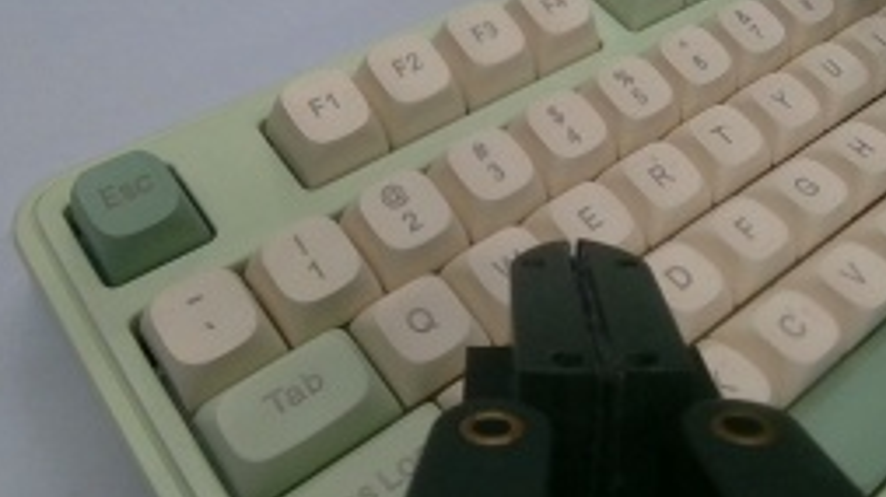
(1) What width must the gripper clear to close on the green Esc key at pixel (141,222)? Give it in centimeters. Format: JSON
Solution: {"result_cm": 2}
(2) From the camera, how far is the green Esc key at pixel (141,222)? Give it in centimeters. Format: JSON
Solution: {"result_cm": 12}
